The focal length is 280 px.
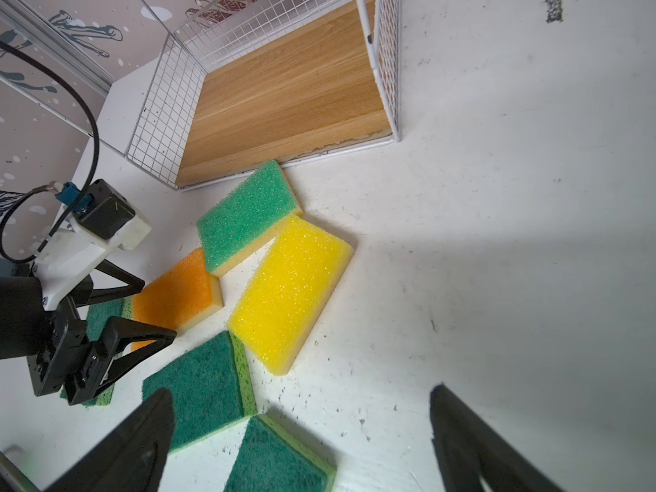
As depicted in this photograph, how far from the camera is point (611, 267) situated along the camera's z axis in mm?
178

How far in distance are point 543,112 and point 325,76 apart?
202 mm

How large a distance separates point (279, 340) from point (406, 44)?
0.302 m

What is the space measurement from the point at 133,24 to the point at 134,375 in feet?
2.171

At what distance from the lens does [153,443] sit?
0.256 ft

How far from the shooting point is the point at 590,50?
0.727 feet

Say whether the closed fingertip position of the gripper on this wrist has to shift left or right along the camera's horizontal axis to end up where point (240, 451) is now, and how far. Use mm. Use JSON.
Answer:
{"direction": "left", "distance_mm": 57}

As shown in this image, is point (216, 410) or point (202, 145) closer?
point (216, 410)

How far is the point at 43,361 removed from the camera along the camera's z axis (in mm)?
195

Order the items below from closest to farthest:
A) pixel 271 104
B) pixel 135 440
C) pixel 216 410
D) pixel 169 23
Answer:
pixel 135 440 < pixel 216 410 < pixel 271 104 < pixel 169 23

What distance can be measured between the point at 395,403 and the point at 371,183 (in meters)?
0.167

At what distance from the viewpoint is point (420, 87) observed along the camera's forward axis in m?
0.270

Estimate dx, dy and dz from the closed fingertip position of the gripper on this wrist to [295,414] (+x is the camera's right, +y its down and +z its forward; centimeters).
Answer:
(-1.6, 7.5, 12.4)

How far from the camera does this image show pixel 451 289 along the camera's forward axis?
8.10 inches

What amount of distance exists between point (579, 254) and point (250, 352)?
25.0 cm

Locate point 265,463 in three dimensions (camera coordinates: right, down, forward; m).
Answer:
(-0.045, 0.146, 0.196)

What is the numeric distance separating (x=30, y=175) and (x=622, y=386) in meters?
0.920

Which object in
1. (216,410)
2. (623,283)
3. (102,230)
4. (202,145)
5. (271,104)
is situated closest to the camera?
(623,283)

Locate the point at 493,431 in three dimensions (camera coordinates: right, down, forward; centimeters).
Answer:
(4.3, 4.6, 7.8)

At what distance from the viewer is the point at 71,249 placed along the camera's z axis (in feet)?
0.651

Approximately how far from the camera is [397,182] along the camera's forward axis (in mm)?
248

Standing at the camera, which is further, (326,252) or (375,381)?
(326,252)

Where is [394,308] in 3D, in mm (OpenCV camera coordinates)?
(49, 44, 216)

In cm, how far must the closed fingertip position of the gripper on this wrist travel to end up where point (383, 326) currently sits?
13.1

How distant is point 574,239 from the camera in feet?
0.621

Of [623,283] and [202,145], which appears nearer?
[623,283]

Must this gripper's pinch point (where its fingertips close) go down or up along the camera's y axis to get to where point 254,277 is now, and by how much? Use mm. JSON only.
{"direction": "up", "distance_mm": 22}
